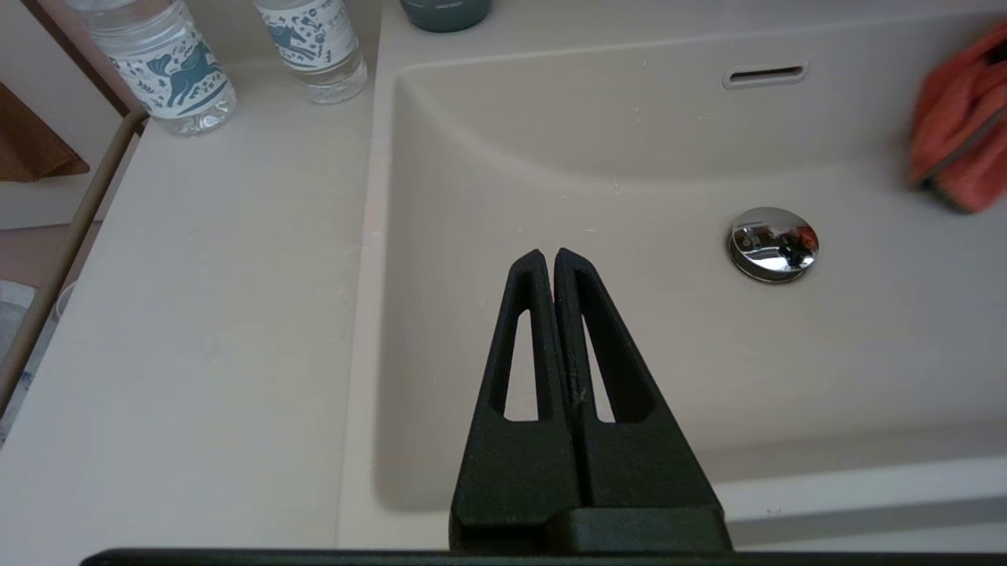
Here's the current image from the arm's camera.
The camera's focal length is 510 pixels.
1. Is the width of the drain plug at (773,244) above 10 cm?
Nope
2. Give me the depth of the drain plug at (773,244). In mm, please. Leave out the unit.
335
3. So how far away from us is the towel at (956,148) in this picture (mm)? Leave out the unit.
320
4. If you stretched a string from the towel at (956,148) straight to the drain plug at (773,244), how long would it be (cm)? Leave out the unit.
12.5
